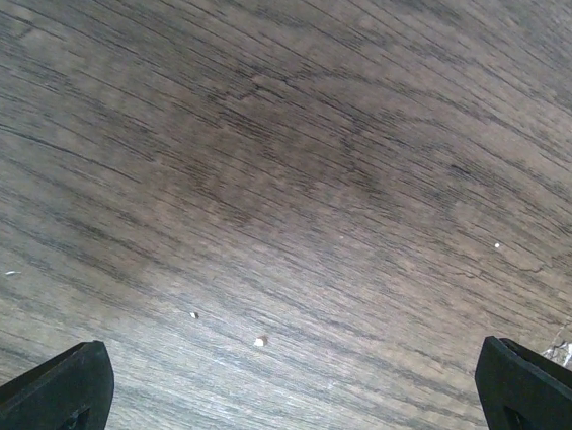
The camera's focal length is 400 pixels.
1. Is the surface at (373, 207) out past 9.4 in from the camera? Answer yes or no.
no
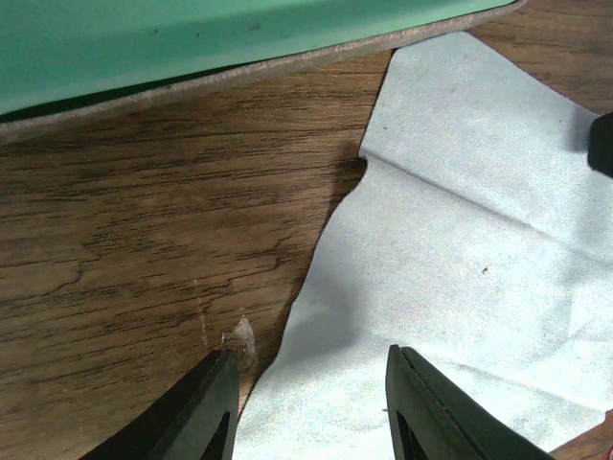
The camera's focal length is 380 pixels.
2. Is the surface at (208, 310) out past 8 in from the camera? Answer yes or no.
no
